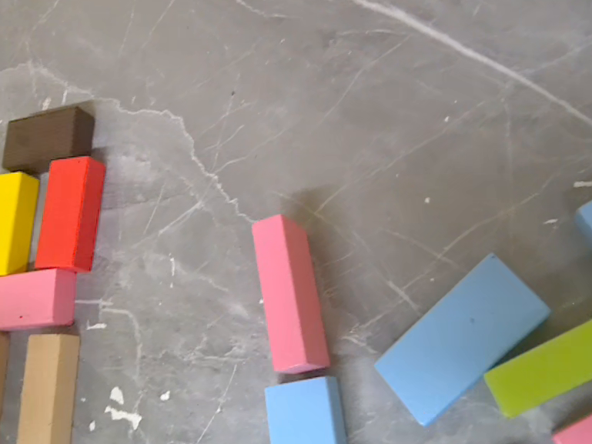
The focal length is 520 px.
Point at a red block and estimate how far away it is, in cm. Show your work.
Pixel: (74, 187)
Edges: (63, 268), (78, 157)
Size in pixels = √((78 − 63)² + (268 − 157)²) = 112 px
Physical size ≈ 6.0 cm
Depth = focal length × physical size / size in pixels = 520 × 6.0 / 112 = 27.9 cm
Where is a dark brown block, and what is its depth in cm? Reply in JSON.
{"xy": [48, 136], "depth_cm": 31.2}
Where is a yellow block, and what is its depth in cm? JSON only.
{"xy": [7, 222], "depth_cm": 31.2}
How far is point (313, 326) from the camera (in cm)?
22.2
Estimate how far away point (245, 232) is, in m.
0.258
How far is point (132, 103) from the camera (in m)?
0.308
